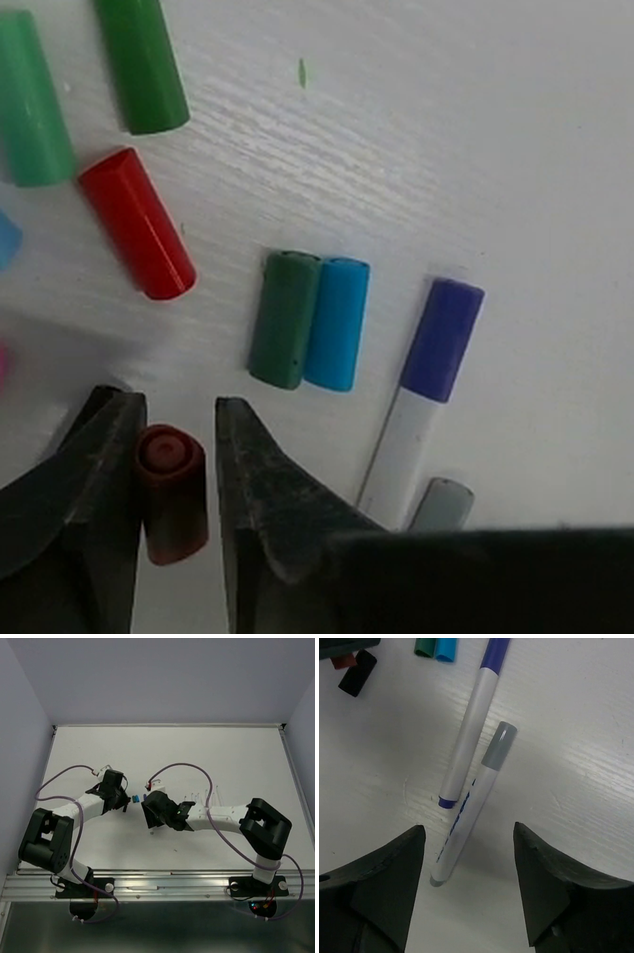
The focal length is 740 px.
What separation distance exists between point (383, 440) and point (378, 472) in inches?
3.97

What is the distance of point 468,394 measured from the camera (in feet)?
0.695

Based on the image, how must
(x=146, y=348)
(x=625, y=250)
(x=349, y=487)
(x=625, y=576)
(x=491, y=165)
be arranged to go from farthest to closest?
(x=625, y=250) → (x=491, y=165) → (x=146, y=348) → (x=349, y=487) → (x=625, y=576)

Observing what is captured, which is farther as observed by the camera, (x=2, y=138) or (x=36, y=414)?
(x=36, y=414)

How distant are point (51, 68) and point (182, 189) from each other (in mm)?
35

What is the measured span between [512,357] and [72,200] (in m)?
0.130

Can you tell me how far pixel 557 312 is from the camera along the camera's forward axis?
0.218 meters

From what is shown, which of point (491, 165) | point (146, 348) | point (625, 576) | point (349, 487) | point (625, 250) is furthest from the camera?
point (625, 250)

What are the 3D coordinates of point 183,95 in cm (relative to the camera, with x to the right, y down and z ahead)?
(-2.6, -4.3, 14.2)

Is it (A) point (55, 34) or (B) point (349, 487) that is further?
(A) point (55, 34)

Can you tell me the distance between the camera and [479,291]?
0.195 metres

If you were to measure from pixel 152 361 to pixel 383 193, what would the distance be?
0.067 meters

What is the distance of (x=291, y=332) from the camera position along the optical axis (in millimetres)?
167

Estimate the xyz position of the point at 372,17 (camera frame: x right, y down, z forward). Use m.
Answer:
(0.012, -0.064, 0.163)

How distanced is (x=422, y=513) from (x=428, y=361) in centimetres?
10.9

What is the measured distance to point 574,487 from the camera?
24.7 cm

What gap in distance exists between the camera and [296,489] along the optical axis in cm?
10.0

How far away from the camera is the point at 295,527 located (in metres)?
0.086

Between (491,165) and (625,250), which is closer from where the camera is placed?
(491,165)

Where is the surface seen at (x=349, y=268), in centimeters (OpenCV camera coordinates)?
(0.7, -1.1, 17.1)

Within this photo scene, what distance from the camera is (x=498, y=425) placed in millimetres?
221

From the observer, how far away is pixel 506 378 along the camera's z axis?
217 mm

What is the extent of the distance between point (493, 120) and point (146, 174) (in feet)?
0.293
